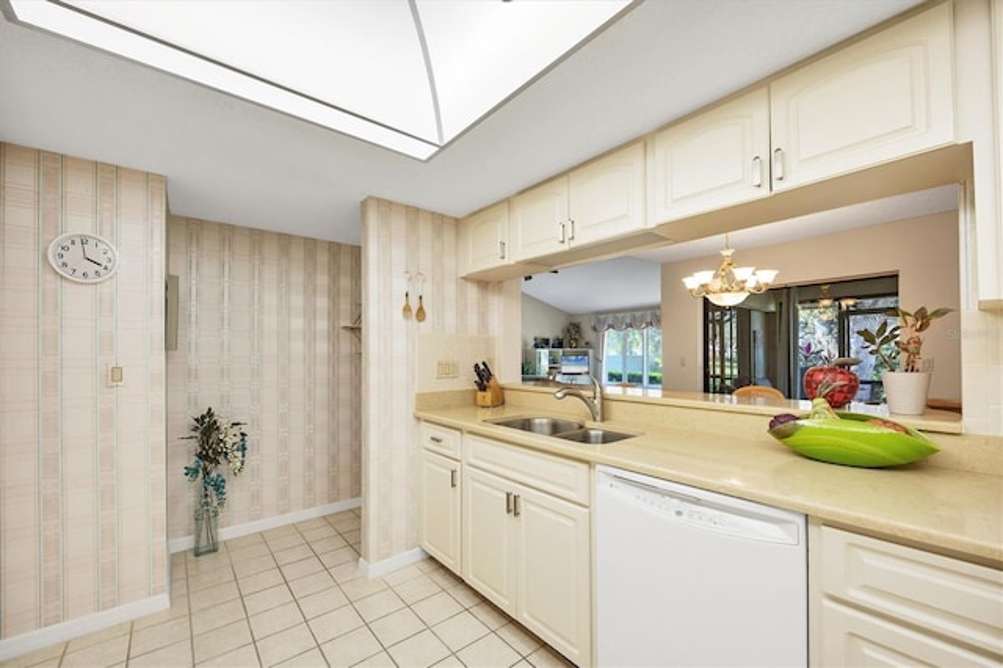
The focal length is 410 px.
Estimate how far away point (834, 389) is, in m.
1.46
